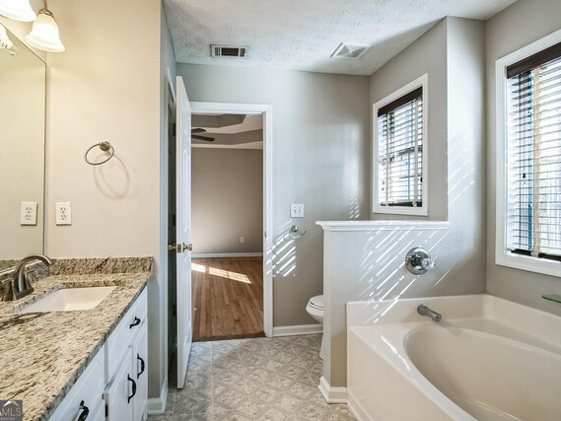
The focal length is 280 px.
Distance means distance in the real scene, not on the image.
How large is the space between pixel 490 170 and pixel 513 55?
0.70 metres

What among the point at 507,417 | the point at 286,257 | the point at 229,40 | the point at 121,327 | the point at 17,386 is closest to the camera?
the point at 17,386

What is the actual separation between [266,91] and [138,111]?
4.43 feet

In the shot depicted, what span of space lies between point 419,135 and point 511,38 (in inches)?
29.4

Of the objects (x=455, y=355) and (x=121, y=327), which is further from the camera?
(x=455, y=355)

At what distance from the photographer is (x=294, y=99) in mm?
2704

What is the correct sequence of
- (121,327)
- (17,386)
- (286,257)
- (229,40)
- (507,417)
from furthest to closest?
(286,257) → (229,40) → (507,417) → (121,327) → (17,386)

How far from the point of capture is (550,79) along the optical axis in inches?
64.0

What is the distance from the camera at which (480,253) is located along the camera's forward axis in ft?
6.45

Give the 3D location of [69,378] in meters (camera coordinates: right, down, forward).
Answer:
(-0.48, 0.38, 0.63)

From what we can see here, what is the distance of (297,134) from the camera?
8.88 feet

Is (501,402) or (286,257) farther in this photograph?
(286,257)

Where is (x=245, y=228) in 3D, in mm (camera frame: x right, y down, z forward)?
(-825, 421, 6711)

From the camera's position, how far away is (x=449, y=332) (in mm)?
1724

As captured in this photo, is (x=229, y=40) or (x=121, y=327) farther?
(x=229, y=40)

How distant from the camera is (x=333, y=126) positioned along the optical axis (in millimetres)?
2790

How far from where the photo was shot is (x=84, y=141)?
156 centimetres

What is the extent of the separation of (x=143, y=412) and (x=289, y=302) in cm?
148

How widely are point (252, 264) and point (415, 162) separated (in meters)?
4.21

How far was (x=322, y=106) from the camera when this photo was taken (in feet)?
9.06

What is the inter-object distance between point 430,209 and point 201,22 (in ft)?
6.89

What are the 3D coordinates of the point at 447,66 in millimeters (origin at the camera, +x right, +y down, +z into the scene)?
(1118, -968, 1931)

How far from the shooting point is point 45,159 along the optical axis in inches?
59.9
